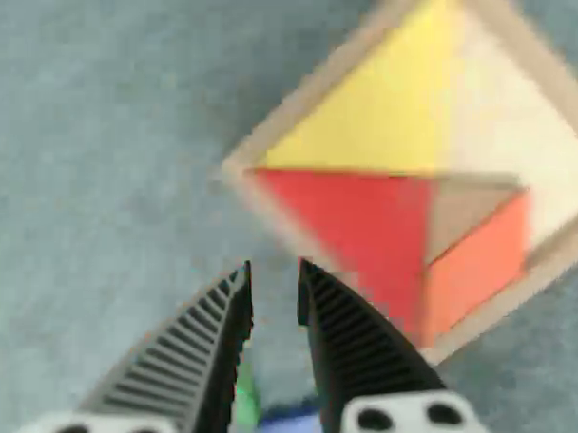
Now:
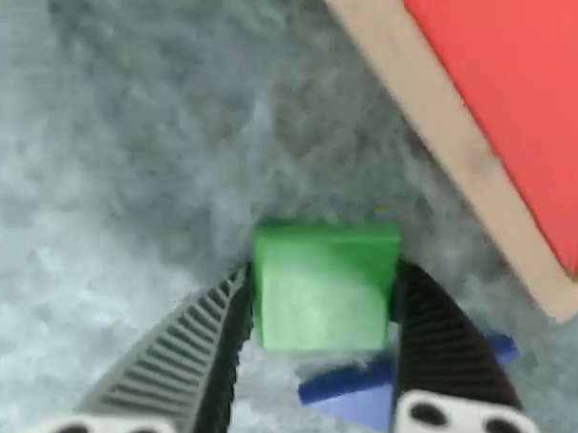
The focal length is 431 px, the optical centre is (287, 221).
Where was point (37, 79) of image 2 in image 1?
[113, 215]
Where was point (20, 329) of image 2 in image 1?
[79, 361]
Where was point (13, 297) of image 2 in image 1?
[79, 337]
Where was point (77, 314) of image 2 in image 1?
[113, 351]
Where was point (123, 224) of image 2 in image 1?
[145, 292]
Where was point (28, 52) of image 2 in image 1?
[111, 203]
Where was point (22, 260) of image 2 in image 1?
[89, 313]
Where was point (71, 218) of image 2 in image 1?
[119, 288]
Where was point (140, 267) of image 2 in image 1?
[152, 319]
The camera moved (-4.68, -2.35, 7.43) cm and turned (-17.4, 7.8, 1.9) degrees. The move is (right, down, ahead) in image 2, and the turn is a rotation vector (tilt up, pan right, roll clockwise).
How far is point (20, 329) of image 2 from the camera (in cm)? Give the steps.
Same point in image 1: (79, 361)
Lens distortion: small
With the camera's turn undone = (79, 361) rotated by (17.4, -7.8, -1.9) degrees = (18, 238)
Parallax in y = 238 - 329 = -91 px
Pixels from centre = 238 - 221 = 17 px
Depth = (focal length * move down - pixels from centre * move ahead) / parallax = (431 * (-2.35) - 17 * 7.43) / (-91) = (-1012.85 - 126.31) / (-91) = -1139.16 / (-91) = 12.5 cm
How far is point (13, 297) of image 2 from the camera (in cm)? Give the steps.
Same point in image 1: (79, 337)
Lens distortion: small
With the camera's turn undone = (79, 337) rotated by (17.4, -7.8, -1.9) degrees = (13, 215)
Parallax in y = 215 - 297 = -82 px
Pixels from centre = 215 - 221 = -6 px
Depth = (focal length * move down - pixels from centre * move ahead) / parallax = (431 * (-2.35) - (-6) * 7.43) / (-82) = (-1012.85 - (-44.58)) / (-82) = -968.27 / (-82) = 11.8 cm
